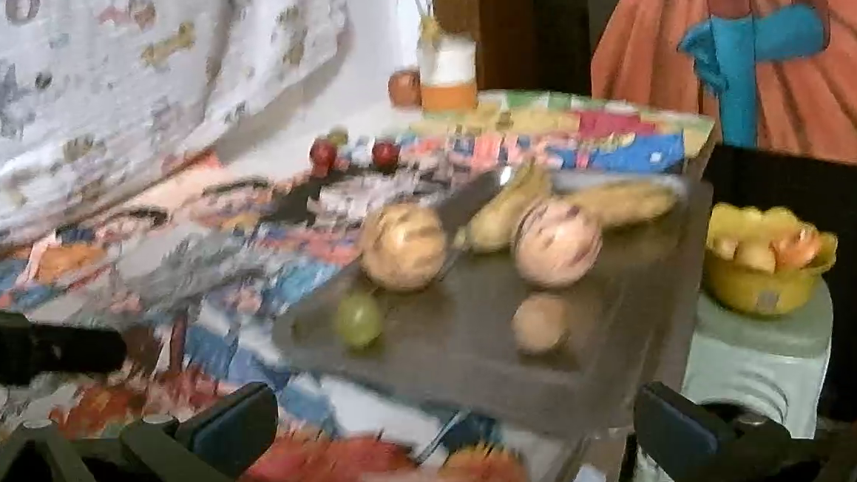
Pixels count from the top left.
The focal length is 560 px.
If the green fruit at (358, 318) is tapped gently on its right side as the camera sees it, so it shifts a bit, are the small brown fruit at (540, 323) and the green fruit at (358, 318) closer together or further apart afterwards?
further apart
Suppose a light puff of air blows the green fruit at (358, 318) slightly toward the camera's right. Do the green fruit at (358, 318) and the small brown fruit at (540, 323) end up further apart or closer together?
closer together
